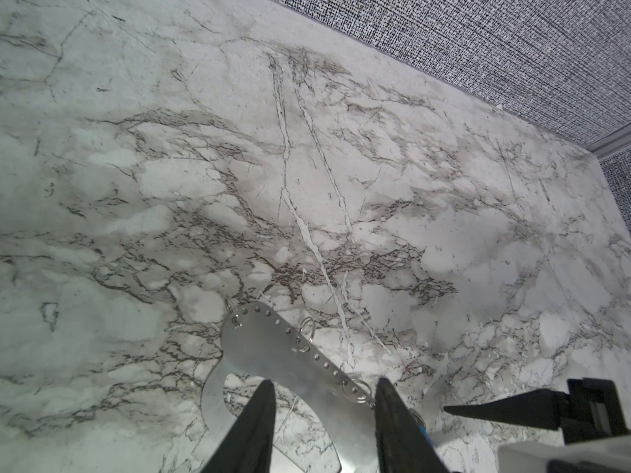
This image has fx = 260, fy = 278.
Q1. Of the two, the surface at (628, 285) and the spot at pixel (262, 352), which one is farther back?
A1. the surface at (628, 285)

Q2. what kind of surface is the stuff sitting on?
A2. It's a pale marble-patterned surface with dark veins, next to a grey woven-looking panel.

Q3. Determine whether the surface at (476, 214) or the surface at (185, 257) is closer to the camera.
A3. the surface at (185, 257)

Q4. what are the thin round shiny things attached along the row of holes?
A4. metal rings

Q5. Which of the surface at (507, 110) and the surface at (607, 286) is at the greater distance from the camera?
A5. the surface at (507, 110)

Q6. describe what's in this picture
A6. A gripper with black fingers is over a marble-patterned surface, near a flat grey item with a row of small holes and some thin metal rings, with a speckled grey panel behind.

Q7. Please compute the straight-line distance between the surface at (507, 110) and the spot at pixel (262, 352).
A7. 0.616 m

